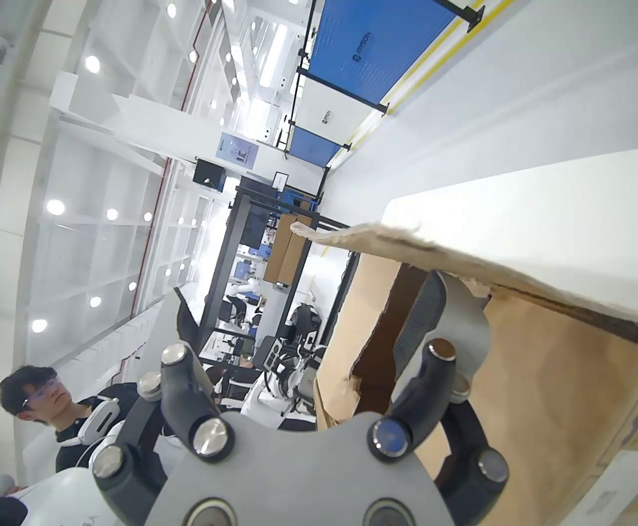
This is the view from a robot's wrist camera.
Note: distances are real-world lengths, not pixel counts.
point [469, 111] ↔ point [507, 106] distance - 0.313 meters
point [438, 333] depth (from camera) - 0.074 meters
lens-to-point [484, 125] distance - 1.235 meters
